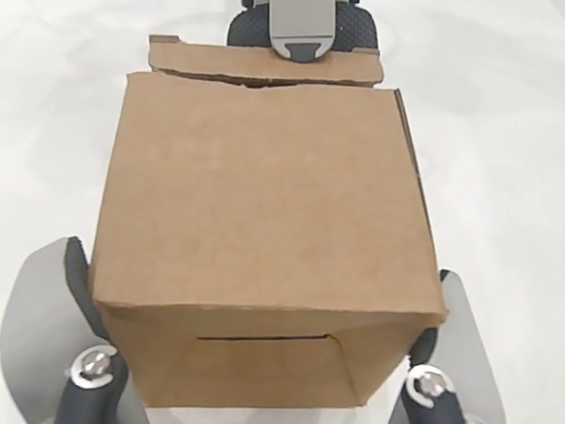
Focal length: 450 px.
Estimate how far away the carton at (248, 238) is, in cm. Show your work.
True span ~ 7.7 cm
Endpoints: (95, 238), (433, 240)
Span in pixels = sqrt((433 - 95)**2 + (240 - 238)**2) = 338 px
Depth = focal length * true span / span in pixels = 450 * 7.7 / 338 = 10.3 cm
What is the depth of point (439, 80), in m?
0.286
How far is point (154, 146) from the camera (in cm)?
11.5
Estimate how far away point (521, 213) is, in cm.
23.3
